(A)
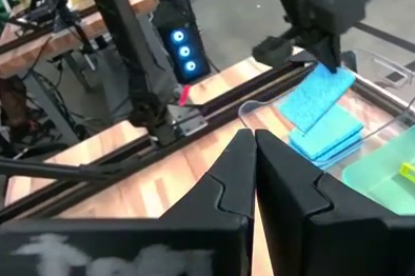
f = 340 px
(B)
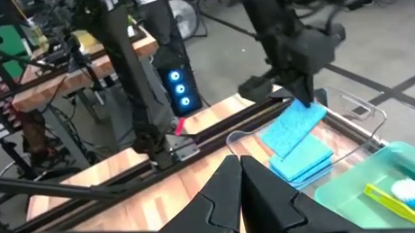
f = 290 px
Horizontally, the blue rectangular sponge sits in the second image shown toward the right.
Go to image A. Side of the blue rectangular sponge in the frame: right.
